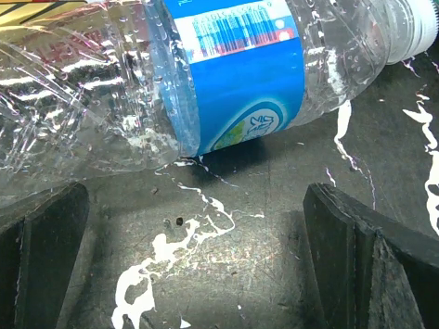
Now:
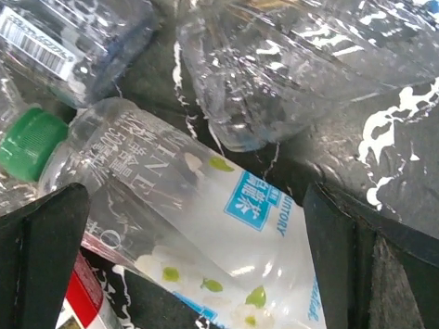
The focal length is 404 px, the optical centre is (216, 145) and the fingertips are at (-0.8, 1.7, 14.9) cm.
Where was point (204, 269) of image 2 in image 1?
out of view
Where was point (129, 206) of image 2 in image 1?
out of view
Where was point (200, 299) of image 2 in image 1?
out of view
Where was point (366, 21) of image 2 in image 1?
[25, 98]
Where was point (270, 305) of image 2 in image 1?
out of view
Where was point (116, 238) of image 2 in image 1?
out of view
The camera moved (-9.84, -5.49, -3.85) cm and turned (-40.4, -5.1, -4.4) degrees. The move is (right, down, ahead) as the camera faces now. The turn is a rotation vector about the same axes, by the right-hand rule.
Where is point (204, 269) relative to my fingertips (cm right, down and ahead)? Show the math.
Match in image 1: out of view, so can't triangulate
Depth ≈ 15.8 cm
Right of the camera = (x − centre x) × depth ÷ focal length = (204 − 216) × 15.8 ÷ 404 = -0.5 cm
Down from the camera = (y − centre y) × depth ÷ focal length = (269 − 145) × 15.8 ÷ 404 = 4.8 cm
From the fingertips = (right, down, depth) − fingertips = (-0.5, 4.8, 15.8) − (-0.8, 1.7, 14.9) = (0.3, 3.1, 0.9) cm
Would the fingertips close on that exact spot? no
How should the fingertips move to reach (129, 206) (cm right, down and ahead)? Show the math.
Match in image 1: out of view, so can't triangulate
Depth ≈ 15.6 cm
Right of the camera = (x − centre x) × depth ÷ focal length = (129 − 216) × 15.6 ÷ 404 = -3.4 cm
Down from the camera = (y − centre y) × depth ÷ focal length = (206 − 145) × 15.6 ÷ 404 = 2.4 cm
From the fingertips = (right, down, depth) − fingertips = (-3.4, 2.4, 15.6) − (-0.8, 1.7, 14.9) = (-2.6, 0.7, 0.7) cm
Would the fingertips close on that exact spot? maybe
